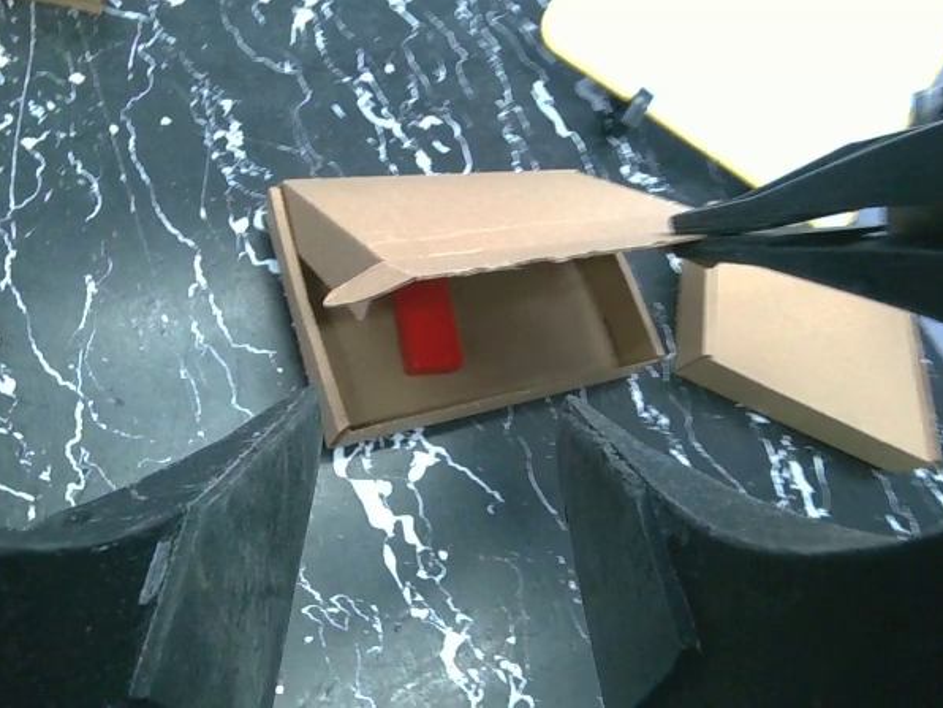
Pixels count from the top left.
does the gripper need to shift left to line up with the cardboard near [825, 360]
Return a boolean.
false
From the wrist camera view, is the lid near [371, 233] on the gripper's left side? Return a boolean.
true
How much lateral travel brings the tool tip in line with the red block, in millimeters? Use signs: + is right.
-9
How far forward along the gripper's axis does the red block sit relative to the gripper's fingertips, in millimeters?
142
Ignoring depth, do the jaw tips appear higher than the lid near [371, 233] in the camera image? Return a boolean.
false
